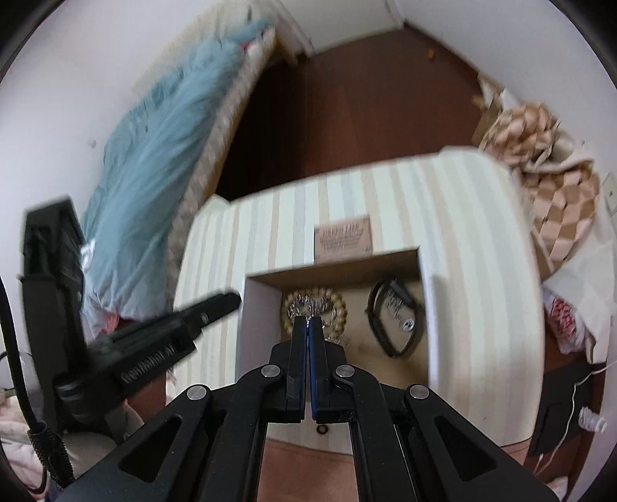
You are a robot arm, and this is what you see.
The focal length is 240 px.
point (295, 433) z-depth:
23 centimetres.
est. distance point (162, 200) to point (398, 315):
53 centimetres.
range to point (162, 200):
47 centimetres.
distance point (308, 438) to point (255, 361):
11 centimetres.
depth of point (308, 438):
22 centimetres.
